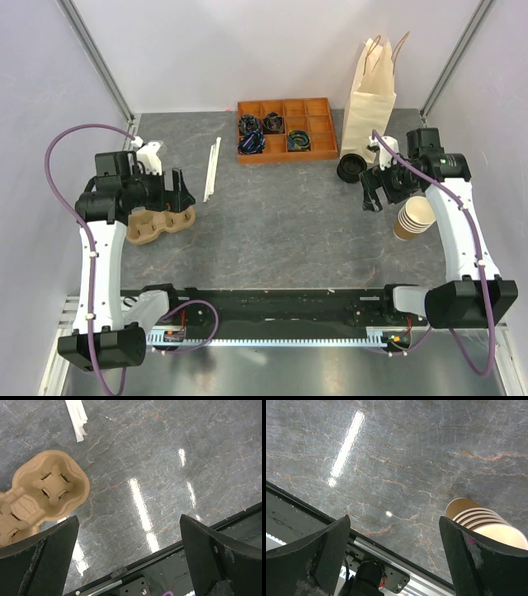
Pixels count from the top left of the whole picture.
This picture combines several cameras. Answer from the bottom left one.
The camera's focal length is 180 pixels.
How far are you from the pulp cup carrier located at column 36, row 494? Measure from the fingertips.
22.4 centimeters from the fingertips.

